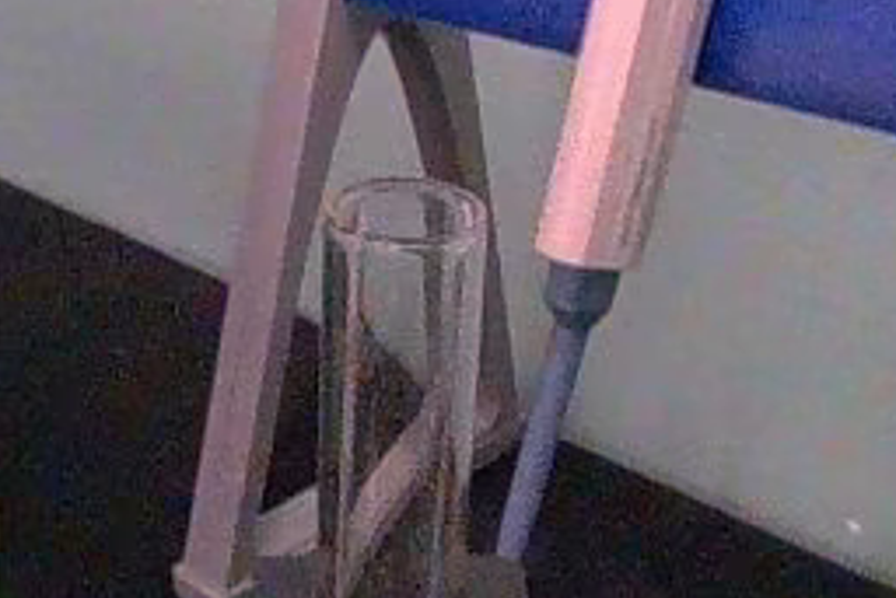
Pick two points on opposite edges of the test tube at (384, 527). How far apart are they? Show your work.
Actual size ≈ 1.4 cm
Endpoints: (319, 524), (462, 532)
Apparent size = √((462 − 319)² + (532 − 524)²) = 143 px
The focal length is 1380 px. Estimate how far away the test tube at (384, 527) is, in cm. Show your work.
Depth = focal length × actual size / apparent size = 1380 × 1.4 / 143 = 13.5 cm
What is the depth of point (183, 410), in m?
0.583
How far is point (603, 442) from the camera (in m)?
0.550
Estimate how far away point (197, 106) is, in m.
0.688
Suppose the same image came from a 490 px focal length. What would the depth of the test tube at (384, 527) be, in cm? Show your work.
Depth = focal length × actual size / apparent size = 490 × 1.4 / 143 = 4.8 cm
